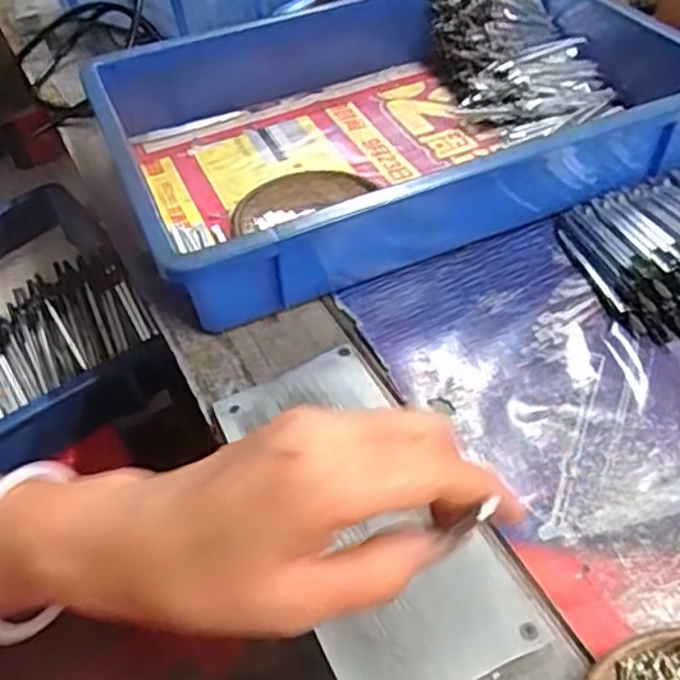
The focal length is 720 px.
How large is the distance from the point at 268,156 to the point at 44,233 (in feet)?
1.001

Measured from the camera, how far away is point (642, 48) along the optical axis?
1.975 feet

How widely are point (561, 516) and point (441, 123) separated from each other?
1.200 feet

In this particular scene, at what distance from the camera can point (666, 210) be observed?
496mm

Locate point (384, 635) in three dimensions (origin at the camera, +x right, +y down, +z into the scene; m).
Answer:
(0.020, 0.131, 0.324)

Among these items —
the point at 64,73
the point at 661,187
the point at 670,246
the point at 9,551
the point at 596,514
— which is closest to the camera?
the point at 9,551

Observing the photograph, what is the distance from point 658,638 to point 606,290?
22.1cm

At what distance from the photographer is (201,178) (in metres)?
0.583

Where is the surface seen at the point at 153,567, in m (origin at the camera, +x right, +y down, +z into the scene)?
(-0.059, 0.072, 0.229)

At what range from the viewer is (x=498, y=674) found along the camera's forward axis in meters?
0.324

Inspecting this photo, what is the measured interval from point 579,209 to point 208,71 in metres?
0.333

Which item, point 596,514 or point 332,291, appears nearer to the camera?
point 596,514

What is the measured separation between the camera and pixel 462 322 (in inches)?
18.45

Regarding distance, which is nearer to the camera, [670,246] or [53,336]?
[670,246]

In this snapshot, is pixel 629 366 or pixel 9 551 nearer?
pixel 9 551

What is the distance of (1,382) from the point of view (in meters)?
0.597

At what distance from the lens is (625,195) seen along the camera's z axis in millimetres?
514

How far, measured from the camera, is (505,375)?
17.14 inches

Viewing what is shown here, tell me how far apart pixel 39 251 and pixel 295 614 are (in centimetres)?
63.6

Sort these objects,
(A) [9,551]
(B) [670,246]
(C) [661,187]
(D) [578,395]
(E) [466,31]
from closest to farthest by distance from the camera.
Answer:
(A) [9,551] → (D) [578,395] → (B) [670,246] → (C) [661,187] → (E) [466,31]

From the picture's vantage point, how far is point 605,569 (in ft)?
1.157

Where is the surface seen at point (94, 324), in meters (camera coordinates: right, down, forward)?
(-0.216, -0.014, 0.632)

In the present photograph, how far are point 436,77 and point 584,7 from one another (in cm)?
14.1
